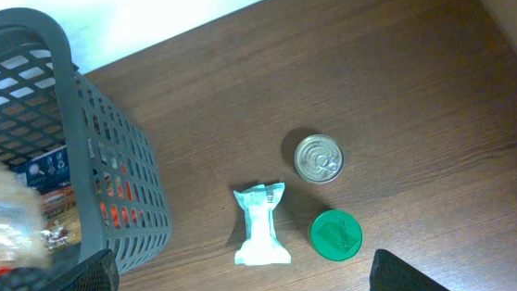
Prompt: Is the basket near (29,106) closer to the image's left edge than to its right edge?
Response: Yes

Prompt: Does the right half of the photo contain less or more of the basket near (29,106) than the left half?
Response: Less

